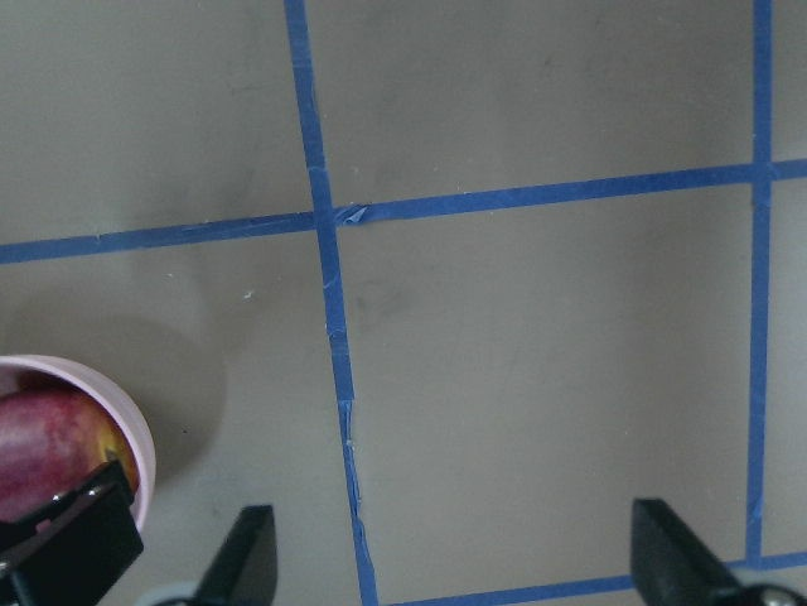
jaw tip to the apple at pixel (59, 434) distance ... 19.7 cm
